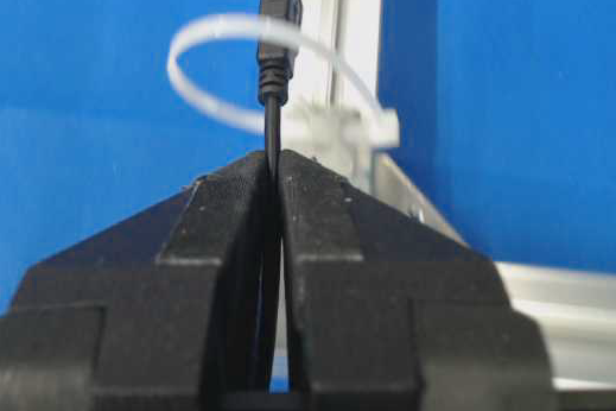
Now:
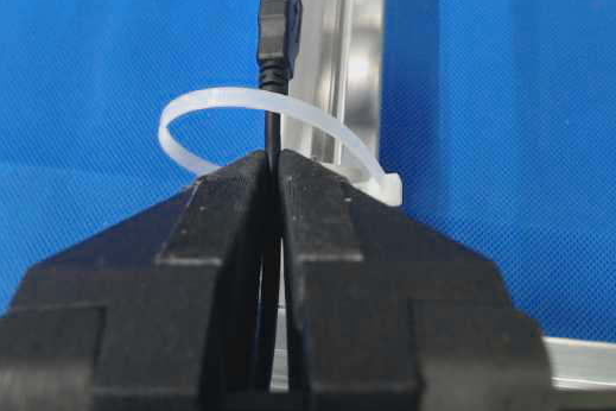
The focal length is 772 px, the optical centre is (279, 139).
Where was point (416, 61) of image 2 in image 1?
[415, 2]
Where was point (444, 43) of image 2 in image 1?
out of view
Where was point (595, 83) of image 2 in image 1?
[589, 21]
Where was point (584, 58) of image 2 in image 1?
out of view
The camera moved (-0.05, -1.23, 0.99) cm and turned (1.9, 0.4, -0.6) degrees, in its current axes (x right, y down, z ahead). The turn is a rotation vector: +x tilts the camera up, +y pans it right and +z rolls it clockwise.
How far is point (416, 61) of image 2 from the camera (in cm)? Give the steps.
In image 1: (415, 2)
Lens distortion: small
Without the rotation = (415, 2) rotated by (-1.9, -0.4, 0.6) degrees = (410, 30)
Disparity in y = 30 - 61 = -31 px
Pixels from centre = 30 - 139 = -109 px
Depth = (focal length · move down - pixels from centre · move ahead) / disparity = (772 · (-1.23) - (-109) · 0.99) / (-31) = (-949.56 - (-107.91)) / (-31) = -841.65 / (-31) = 27.1 cm
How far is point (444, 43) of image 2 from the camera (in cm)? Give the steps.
In image 1: out of view, so can't triangulate
Estimated depth ≈ 26.8 cm
